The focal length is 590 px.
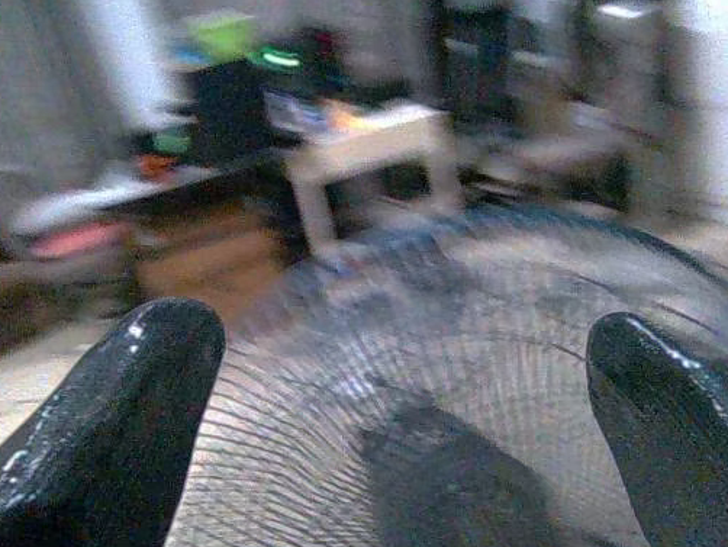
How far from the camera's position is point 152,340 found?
0.250 feet

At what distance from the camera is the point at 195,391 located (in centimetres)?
8.6

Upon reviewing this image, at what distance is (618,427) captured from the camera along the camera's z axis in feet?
0.301

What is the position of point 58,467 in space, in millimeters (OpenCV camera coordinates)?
(-30, 19, 57)

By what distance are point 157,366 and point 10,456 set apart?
1.8 cm

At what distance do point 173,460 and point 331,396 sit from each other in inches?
8.95

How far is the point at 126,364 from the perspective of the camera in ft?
0.235

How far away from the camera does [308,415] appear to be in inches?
11.66

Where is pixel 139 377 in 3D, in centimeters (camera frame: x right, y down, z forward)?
(-2.7, 1.2, 7.0)

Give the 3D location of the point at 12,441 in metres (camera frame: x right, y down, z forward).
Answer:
(-0.040, 0.019, 0.067)

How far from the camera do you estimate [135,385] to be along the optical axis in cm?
6.9

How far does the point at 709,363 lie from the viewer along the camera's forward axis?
0.074 m

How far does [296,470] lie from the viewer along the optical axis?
28.6 cm

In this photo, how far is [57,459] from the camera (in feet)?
0.189
